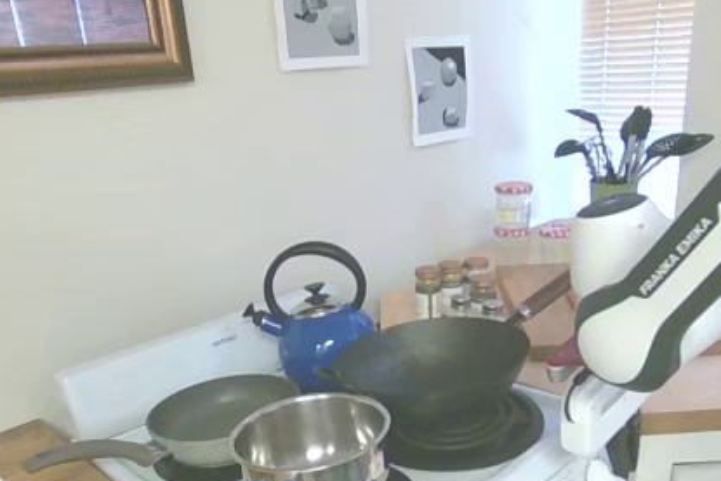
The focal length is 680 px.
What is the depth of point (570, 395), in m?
0.696
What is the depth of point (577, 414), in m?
0.707
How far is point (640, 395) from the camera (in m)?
0.770
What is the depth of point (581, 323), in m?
0.598
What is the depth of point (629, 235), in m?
0.640
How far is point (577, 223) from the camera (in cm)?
67.0
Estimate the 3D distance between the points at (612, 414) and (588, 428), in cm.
4.7
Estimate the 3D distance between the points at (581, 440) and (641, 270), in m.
0.242
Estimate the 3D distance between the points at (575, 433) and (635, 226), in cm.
22.2
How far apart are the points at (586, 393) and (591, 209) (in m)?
0.187
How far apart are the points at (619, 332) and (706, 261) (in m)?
0.095
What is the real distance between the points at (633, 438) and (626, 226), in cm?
28.3
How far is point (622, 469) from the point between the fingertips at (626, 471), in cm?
1.4
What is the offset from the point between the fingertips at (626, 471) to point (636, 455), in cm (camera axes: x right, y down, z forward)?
0.6, -2.2, -1.6
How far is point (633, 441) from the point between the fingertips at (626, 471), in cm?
5.2
